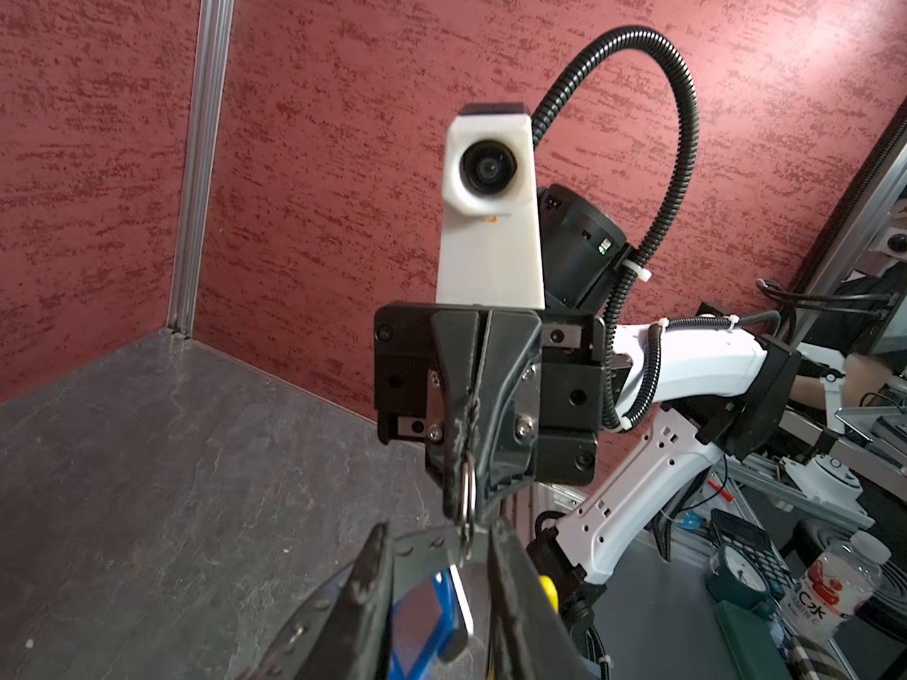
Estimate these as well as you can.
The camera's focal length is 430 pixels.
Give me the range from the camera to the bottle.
631 mm
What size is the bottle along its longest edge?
178 mm
